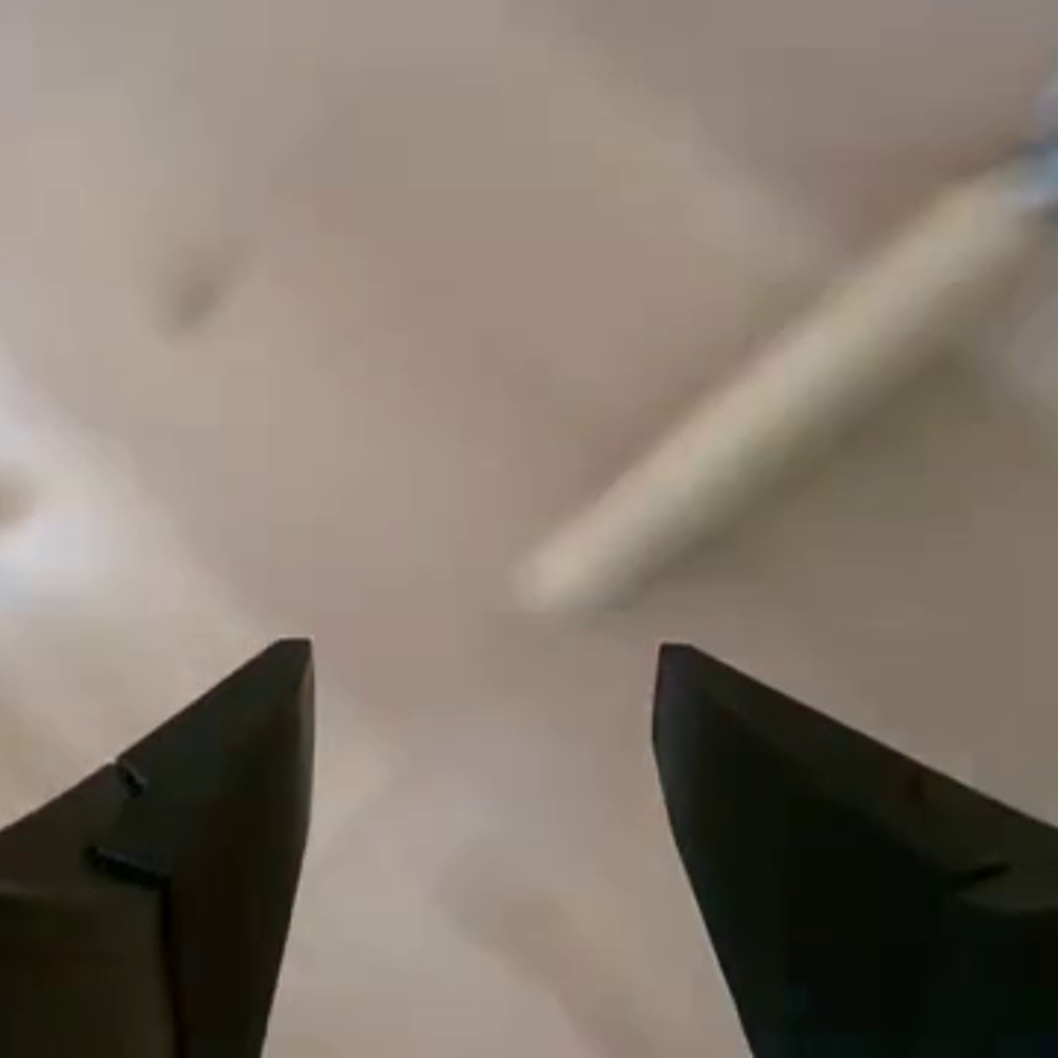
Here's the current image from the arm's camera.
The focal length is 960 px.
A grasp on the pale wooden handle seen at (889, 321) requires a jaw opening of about 1.7 cm.
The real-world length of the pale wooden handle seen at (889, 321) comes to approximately 10.0 cm.
